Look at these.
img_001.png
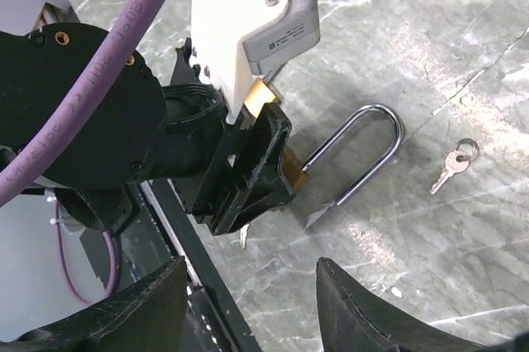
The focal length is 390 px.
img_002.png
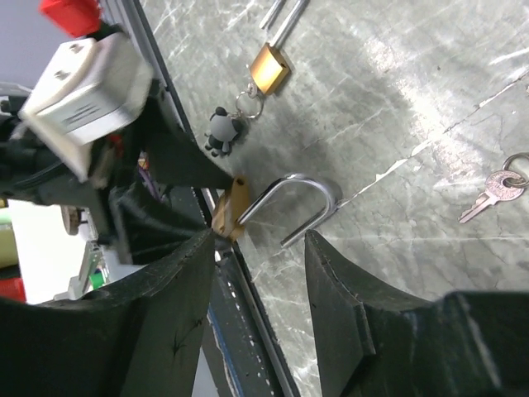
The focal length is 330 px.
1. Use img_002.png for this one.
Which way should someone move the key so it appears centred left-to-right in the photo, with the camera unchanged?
left
